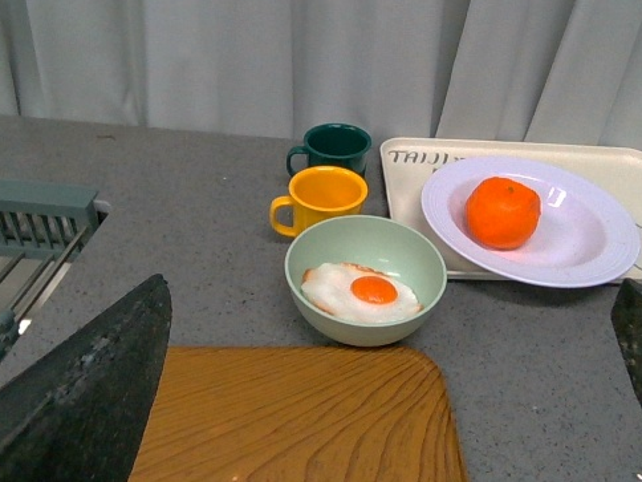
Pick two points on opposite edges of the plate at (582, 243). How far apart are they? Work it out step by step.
Physical span ≈ 22.3 cm
Edge pixels: (421, 192), (638, 251)
Span in pixels = sqrt((638 - 421)^2 + (251 - 192)^2) = 225 px
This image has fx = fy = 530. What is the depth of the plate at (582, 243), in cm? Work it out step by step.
Depth = focal length * physical span / span in pixels = 530 * 22.3 / 225 = 52.5 cm
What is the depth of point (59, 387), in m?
0.068
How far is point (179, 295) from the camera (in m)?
0.479
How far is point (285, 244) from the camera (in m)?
0.546
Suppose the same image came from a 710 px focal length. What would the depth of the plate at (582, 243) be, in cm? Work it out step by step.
Depth = focal length * physical span / span in pixels = 710 * 22.3 / 225 = 70.4 cm
